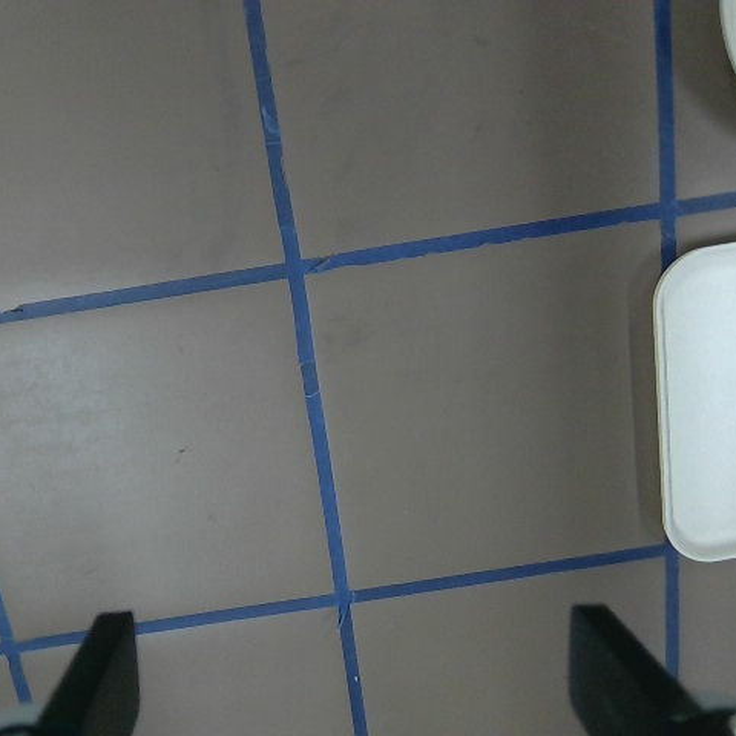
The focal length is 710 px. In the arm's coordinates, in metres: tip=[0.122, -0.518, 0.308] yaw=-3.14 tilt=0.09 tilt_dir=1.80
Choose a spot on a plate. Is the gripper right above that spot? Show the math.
Plate: pixel (719, 295)
Spot straight below the gripper: (307, 366)
Error right in the image ≈ 0.267 m
Error up in the image ≈ 0.041 m
Image right, in the arm's axes = (cos(yaw), sin(yaw)) = (cos(-3.14), sin(-3.14)) = (-1.000, -0.002)
Image up, in the arm's axes = (-sin(yaw), cos(yaw)) = (0.002, -1.000)
Move = error right × image right + error up × image up = 0.267 × (-1.000, -0.002) + 0.041 × (0.002, -1.000) = (-0.267, -0.042) m
Target = tip + move = (0.122, -0.518) + (-0.267, -0.042) = (-0.145, -0.560) m
Length of the move = √((-0.267)² + (-0.042)²) = 0.270 m
Lined up (within 0.02 m)? 0.270 ≥ 0.02, so no
